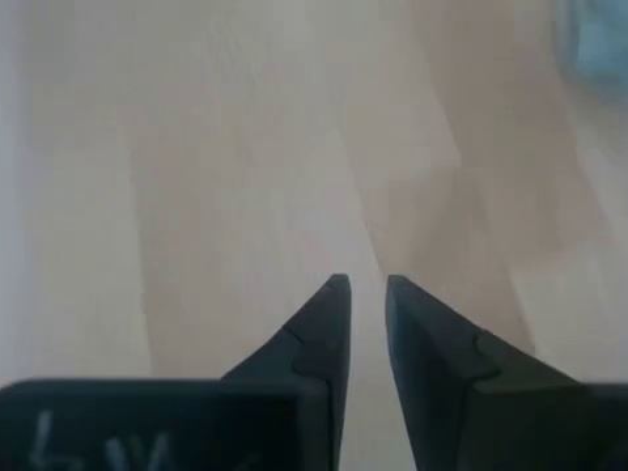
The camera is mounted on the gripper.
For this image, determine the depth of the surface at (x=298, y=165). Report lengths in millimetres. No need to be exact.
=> 182
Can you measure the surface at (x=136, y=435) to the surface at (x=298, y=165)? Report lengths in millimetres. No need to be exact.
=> 153
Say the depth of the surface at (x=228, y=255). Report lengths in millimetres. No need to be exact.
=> 171
